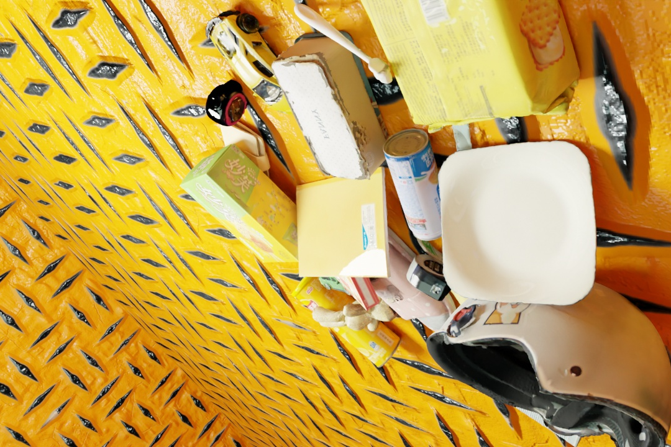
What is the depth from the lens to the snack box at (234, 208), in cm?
94.6
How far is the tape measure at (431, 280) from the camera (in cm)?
78.6
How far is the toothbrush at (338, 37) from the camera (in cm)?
57.2
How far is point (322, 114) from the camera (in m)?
0.636
